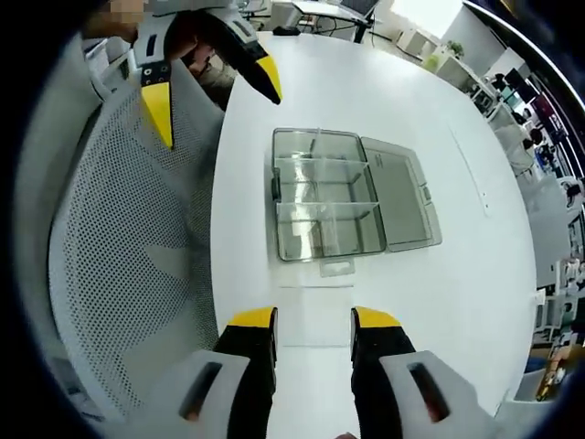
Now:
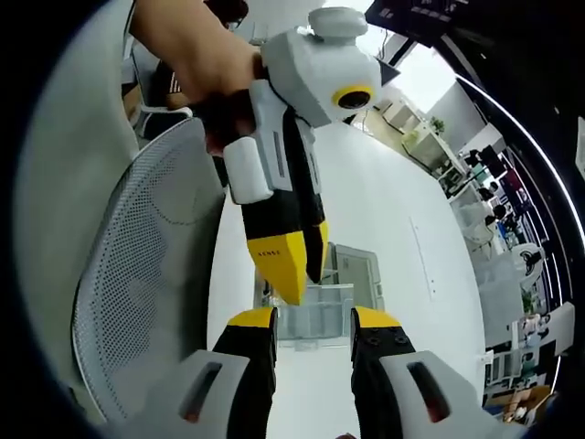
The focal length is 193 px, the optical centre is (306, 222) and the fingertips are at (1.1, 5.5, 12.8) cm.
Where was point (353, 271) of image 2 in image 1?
[390, 170]
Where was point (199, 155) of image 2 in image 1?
[181, 82]
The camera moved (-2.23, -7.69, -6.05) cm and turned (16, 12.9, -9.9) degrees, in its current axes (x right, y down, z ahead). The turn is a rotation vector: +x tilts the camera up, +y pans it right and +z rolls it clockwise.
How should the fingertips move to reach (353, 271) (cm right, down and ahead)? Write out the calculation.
In image 1: (390, 170)
Lens distortion: too large to triangulate
Estimated depth ≈ 35.9 cm
Right of the camera ≈ 9.0 cm
Down from the camera ≈ 9.5 cm
From the fingertips = (right, down, depth) − fingertips = (9.0, 9.5, 35.9) − (1.1, 5.5, 12.8) = (7.9, 4.0, 23.1) cm
Would closing now pinch that exact spot? no
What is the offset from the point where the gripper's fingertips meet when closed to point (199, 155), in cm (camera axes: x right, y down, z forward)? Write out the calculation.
In image 1: (181, 82)
Lens distortion: too large to triangulate
Estimated depth ≈ 24.1 cm
Right of the camera ≈ -15.8 cm
Down from the camera ≈ -9.8 cm
From the fingertips = (right, down, depth) − fingertips = (-15.8, -9.8, 24.1) − (1.1, 5.5, 12.8) = (-16.9, -15.3, 11.3) cm
Would closing now pinch that exact spot? no
